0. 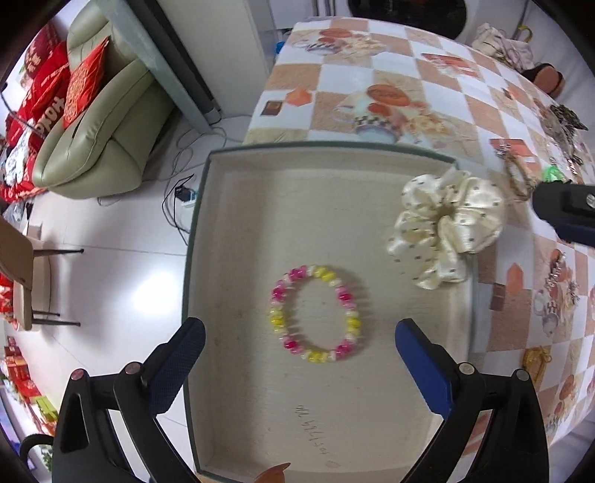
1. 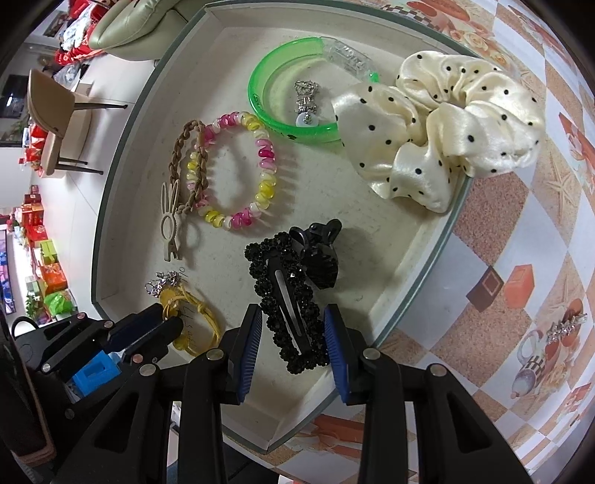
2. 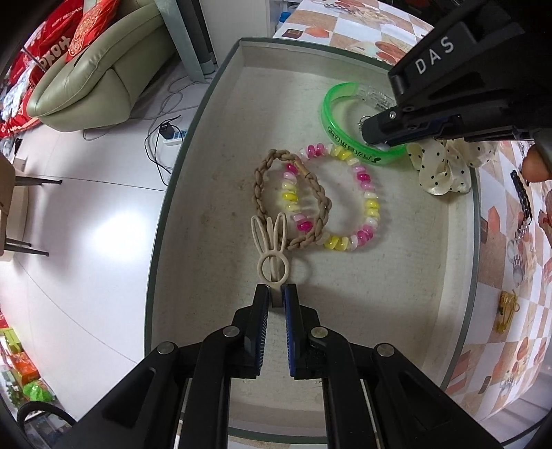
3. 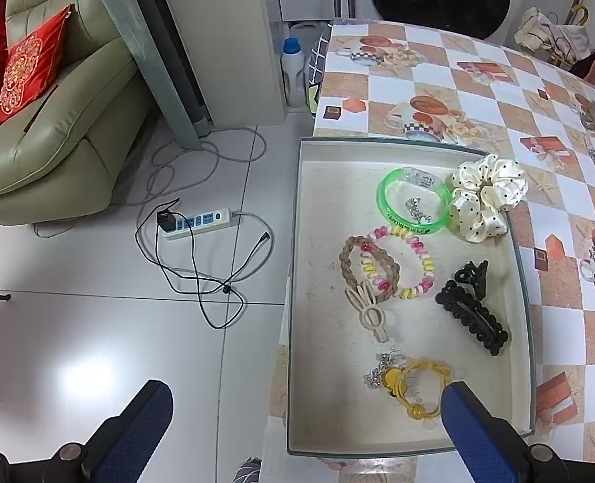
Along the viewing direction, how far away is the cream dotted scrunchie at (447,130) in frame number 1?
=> 61 mm
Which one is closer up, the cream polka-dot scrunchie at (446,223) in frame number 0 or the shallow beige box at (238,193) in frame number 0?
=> The cream polka-dot scrunchie
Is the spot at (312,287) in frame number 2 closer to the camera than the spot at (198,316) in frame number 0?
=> Yep
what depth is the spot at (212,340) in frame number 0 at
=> 172 mm
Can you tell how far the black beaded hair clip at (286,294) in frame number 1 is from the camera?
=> 122 mm
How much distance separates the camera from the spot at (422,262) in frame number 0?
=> 134 mm
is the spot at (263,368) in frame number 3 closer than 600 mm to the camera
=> Nope
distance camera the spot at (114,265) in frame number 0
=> 856 mm
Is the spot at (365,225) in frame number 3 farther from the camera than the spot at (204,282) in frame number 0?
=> Yep
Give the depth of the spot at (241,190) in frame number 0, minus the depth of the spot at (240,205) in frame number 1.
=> 63 mm
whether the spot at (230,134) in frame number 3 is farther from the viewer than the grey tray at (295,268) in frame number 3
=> Yep
